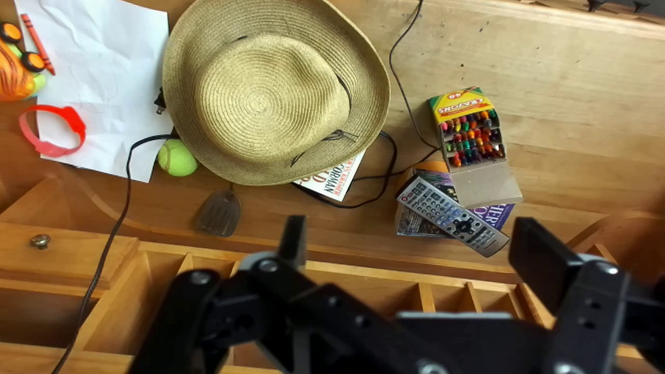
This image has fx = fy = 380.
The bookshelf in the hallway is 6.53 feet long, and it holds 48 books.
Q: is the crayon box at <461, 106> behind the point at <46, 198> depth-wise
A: Nope.
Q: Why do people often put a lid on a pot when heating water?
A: A lid keeps heat and steam in, so the water boils faster.
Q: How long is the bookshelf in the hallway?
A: The bookshelf in the hallway is 6.53 feet long.
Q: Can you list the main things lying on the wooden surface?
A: There is a straw hat, a tennis ball, a red wristband, sheets of white paper, a crayon, a box of crayons, a remote control, some books and a black cable.
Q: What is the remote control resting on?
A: The remote control is resting on top of books.
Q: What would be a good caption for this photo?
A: A straw hat and assorted household items sit on a wooden desk, seen from above by a robot gripper.
